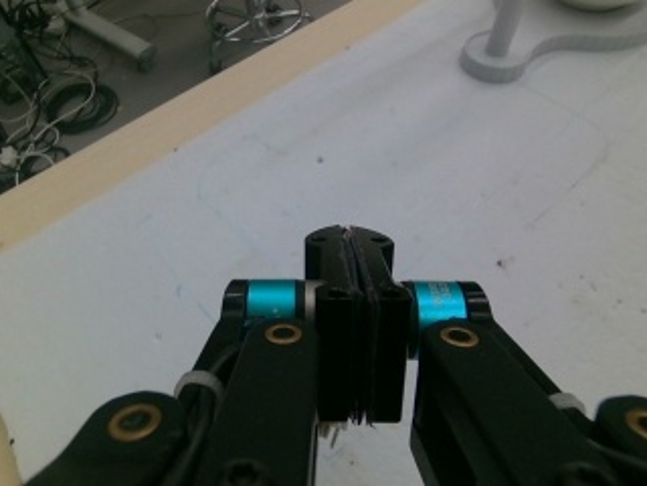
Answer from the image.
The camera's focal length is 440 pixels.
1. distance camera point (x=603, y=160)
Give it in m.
~0.350 m
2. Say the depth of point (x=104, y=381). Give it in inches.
~10.4 in
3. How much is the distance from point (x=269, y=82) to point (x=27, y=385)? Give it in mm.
~325 mm
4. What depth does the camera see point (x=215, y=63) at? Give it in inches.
~53.7 in
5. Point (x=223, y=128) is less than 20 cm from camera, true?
no
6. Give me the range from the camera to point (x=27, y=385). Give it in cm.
~26.2 cm
